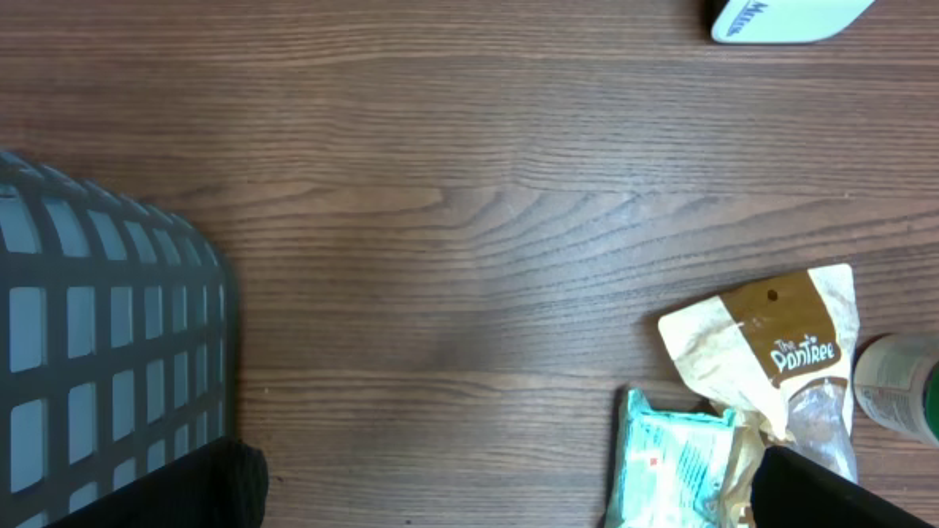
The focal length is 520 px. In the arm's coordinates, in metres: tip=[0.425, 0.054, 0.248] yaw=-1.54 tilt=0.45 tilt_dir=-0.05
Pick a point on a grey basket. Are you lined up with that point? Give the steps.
Grey basket: pixel (89, 349)
Spot straight below the gripper: (486, 335)
Offset right in the picture ~ -0.144 m
Offset up in the picture ~ 0.009 m, ignoring height (the point only appears below the landing spot because of the viewpoint)
Picture right, in the arm's axes = (cos(yaw), sin(yaw)) = (cos(-1.54), sin(-1.54)) = (0.031, -1.000)
Picture up, in the arm's axes = (-sin(yaw), cos(yaw)) = (1.000, 0.031)
Move = offset right * picture right + offset up * picture up = -0.144 * (0.031, -1.000) + 0.009 * (1.000, 0.031) = (0.005, 0.144) m
Target = tip + move = (0.425, 0.054) + (0.005, 0.144) = (0.430, 0.198) m
Distance to move = sqrt(0.005**2 + 0.144**2) = 0.144 m
Lined up (within 0.02 m)? 0.144 >= 0.02, so no
